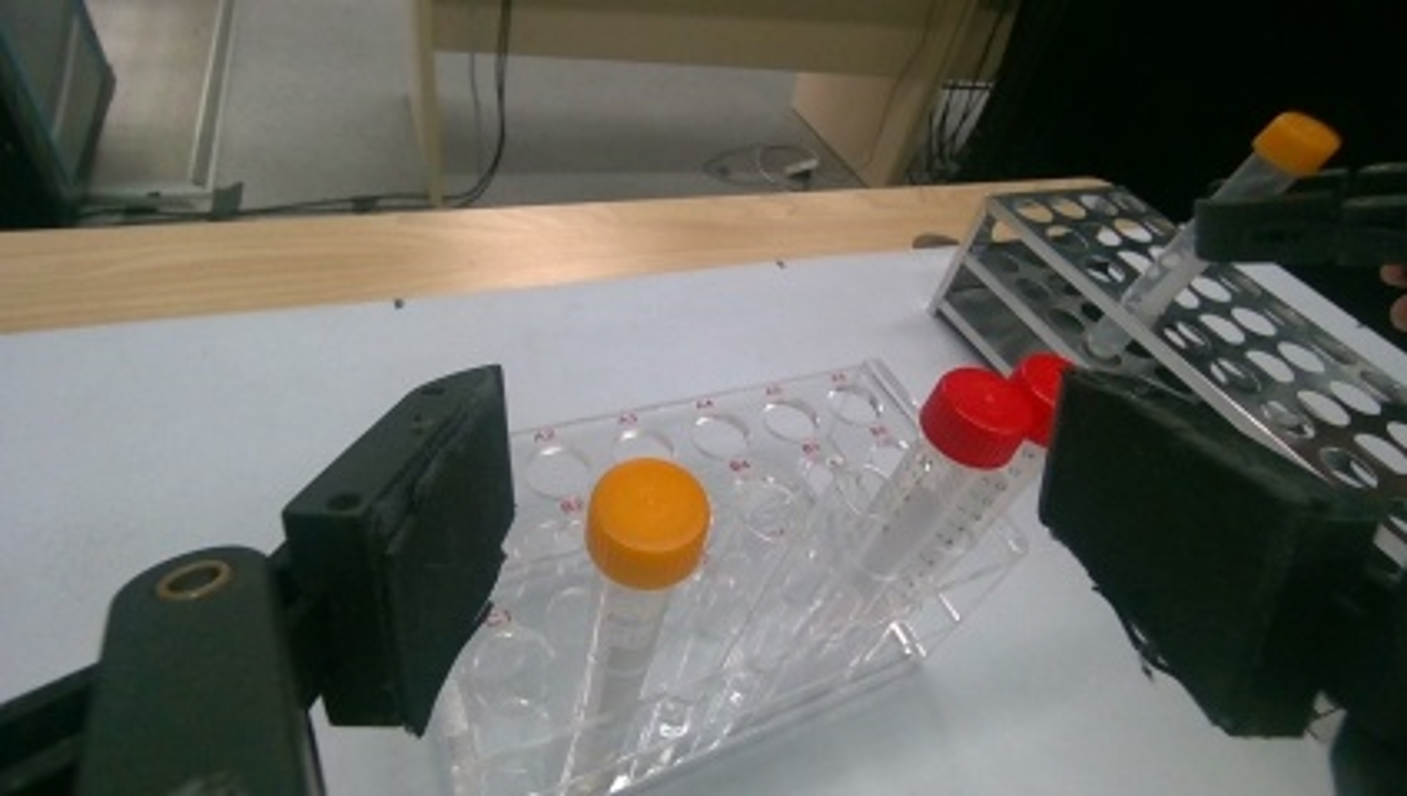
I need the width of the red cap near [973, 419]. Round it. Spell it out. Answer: Two centimetres
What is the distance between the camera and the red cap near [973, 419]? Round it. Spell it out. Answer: Fourteen centimetres
